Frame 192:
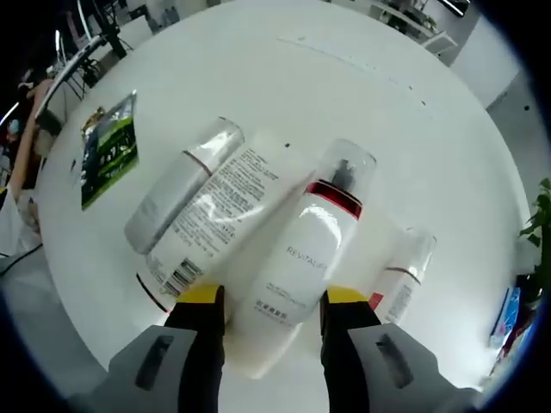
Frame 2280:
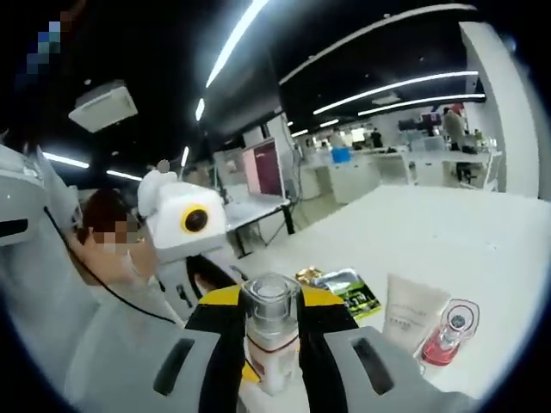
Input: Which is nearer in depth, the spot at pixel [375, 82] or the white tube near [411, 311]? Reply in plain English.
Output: In the comparison between the spot at pixel [375, 82] and the white tube near [411, 311], the closer to the camera is the white tube near [411, 311].
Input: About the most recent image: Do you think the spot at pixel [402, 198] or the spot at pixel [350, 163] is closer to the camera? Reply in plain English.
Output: Between the spot at pixel [402, 198] and the spot at pixel [350, 163], the one more in the foreground is the spot at pixel [402, 198].
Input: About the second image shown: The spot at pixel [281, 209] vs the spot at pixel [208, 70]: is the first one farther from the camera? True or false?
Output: false
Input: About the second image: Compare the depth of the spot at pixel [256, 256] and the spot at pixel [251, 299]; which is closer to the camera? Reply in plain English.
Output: Of the spot at pixel [251, 299] and the spot at pixel [256, 256], the one nearer the lens is the spot at pixel [251, 299].
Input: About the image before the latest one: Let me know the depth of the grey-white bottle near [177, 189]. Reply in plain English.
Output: The estimated depth of the grey-white bottle near [177, 189] from the camera is 118mm.
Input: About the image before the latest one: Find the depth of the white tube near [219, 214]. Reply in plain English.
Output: The white tube near [219, 214] is at a depth of 118mm.
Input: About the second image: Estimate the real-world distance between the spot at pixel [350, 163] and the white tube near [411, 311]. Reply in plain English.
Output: A string stretched from the spot at pixel [350, 163] to the white tube near [411, 311] would measure 2811mm.
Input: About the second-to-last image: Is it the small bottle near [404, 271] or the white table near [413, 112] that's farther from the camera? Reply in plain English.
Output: Between the white table near [413, 112] and the small bottle near [404, 271], the one that lies farther from the camera is the white table.
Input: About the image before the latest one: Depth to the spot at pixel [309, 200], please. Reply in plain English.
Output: The depth of the spot at pixel [309, 200] is 104mm.
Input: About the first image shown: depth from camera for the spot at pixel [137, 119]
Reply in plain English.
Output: Looking through the camera, the spot at pixel [137, 119] is about 168mm away.
